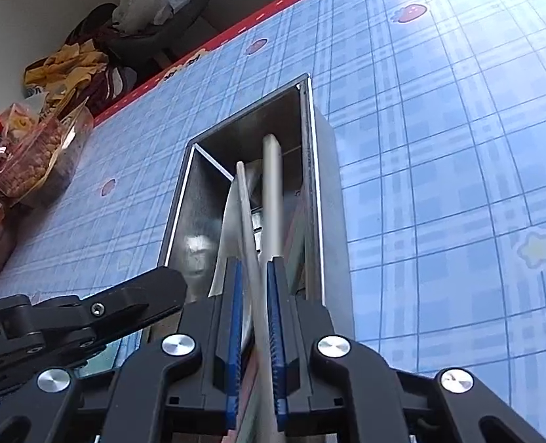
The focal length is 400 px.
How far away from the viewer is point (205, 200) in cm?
24.6

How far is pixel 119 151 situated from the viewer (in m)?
0.47

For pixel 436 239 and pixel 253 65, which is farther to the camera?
pixel 253 65

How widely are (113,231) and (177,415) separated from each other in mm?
311

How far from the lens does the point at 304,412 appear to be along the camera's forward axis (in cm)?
7.2

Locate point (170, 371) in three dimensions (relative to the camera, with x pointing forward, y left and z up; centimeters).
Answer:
(7.7, 2.0, -3.1)

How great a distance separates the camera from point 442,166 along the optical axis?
180 mm

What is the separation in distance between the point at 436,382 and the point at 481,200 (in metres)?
0.11

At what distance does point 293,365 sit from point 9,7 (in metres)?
1.37

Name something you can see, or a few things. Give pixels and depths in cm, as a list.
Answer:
- whitish chopstick (271, 201): 20.9 cm

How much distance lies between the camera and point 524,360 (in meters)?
0.12

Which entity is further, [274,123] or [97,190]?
[97,190]

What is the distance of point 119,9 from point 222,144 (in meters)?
1.03

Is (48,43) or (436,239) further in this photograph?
(48,43)

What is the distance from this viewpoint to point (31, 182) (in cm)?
49.7

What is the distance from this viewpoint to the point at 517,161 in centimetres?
15.4

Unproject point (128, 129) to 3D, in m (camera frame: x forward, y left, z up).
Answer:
(0.492, 0.188, 0.117)

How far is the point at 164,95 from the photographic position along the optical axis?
479 millimetres
